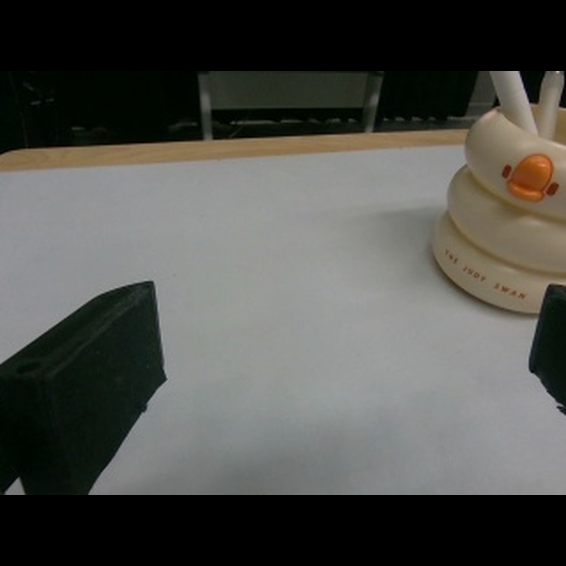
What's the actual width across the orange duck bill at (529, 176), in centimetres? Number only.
1.7
